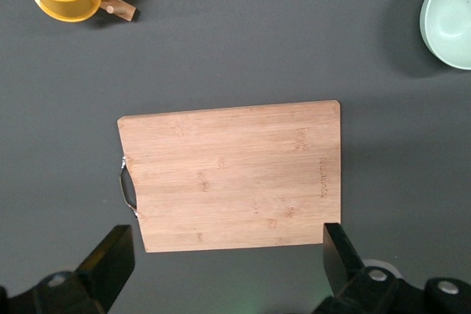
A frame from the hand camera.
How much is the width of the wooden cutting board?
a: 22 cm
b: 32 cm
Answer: b: 32 cm
